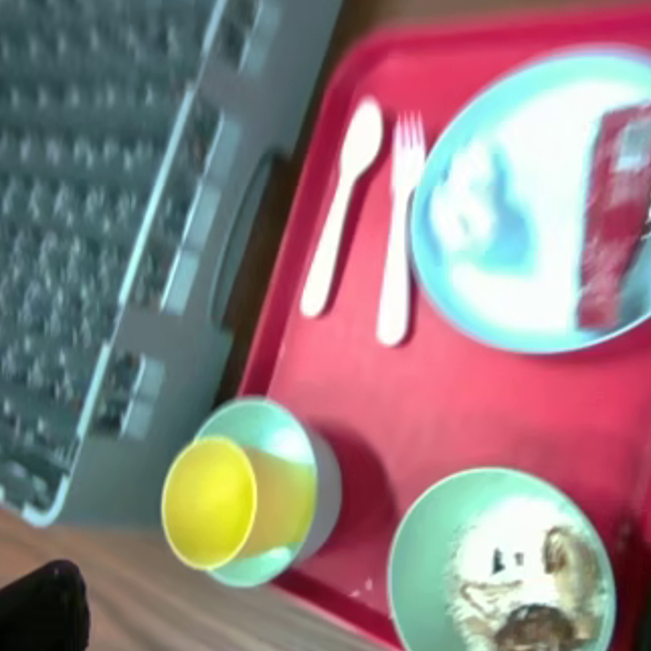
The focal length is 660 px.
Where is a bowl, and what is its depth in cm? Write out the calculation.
Pixel: (417, 579)
Opposite edges: (392, 613), (610, 569)
Apparent size = sqrt((610 - 392)**2 + (613 - 569)**2) = 222 px
Physical size ~ 11.8 cm
Distance = focal length * physical size / apparent size = 660 * 11.8 / 222 = 35.1 cm
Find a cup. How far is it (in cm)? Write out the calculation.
Pixel: (237, 490)
Opposite edges: (162, 503), (314, 503)
Apparent size = 314 - 162 = 152 px
Physical size ~ 9.4 cm
Distance = focal length * physical size / apparent size = 660 * 9.4 / 152 = 40.8 cm
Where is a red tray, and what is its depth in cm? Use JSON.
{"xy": [417, 407], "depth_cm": 42.2}
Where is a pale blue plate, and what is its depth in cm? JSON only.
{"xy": [502, 288], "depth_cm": 40.4}
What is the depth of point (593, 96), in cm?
39.2
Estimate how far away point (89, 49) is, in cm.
61.6
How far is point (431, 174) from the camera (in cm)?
43.5
